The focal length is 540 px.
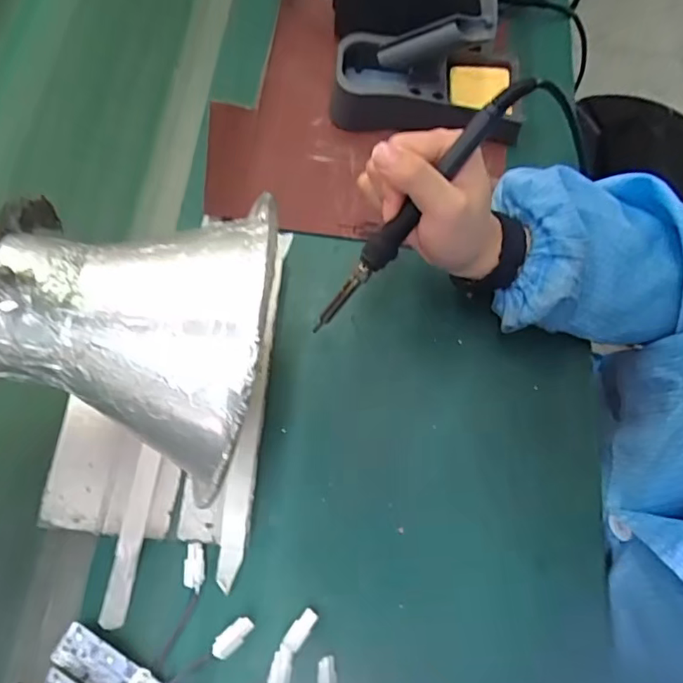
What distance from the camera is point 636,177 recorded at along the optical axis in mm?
404

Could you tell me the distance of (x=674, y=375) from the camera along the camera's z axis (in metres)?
0.39

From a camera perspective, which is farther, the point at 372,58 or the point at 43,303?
the point at 372,58

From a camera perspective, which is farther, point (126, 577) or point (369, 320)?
point (369, 320)

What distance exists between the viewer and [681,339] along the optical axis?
0.40 meters

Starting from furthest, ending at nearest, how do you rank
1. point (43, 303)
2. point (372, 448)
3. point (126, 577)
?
point (372, 448) > point (126, 577) > point (43, 303)

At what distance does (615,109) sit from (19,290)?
3.122 ft

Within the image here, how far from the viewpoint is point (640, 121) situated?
890mm

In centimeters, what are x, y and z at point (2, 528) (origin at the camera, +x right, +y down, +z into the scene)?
(-23.3, 12.9, 37.3)

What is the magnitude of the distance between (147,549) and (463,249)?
28.8 centimetres

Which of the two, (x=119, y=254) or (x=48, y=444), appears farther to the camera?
(x=48, y=444)

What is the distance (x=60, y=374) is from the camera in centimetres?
26.1

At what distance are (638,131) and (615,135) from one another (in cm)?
3.5

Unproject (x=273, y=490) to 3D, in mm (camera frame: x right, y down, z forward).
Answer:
(-48, 106, 384)

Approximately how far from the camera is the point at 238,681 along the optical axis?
0.33 meters

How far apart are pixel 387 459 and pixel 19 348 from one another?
0.858ft

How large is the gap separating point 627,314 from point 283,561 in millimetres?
305

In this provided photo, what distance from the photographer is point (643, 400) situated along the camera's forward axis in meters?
0.43

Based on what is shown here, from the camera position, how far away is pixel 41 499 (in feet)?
1.24

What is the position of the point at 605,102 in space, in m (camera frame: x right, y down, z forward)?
(0.436, -0.395, 0.895)

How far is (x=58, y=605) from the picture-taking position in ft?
1.17

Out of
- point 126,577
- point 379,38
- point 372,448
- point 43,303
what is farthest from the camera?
point 379,38

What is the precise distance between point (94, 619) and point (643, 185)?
1.606ft
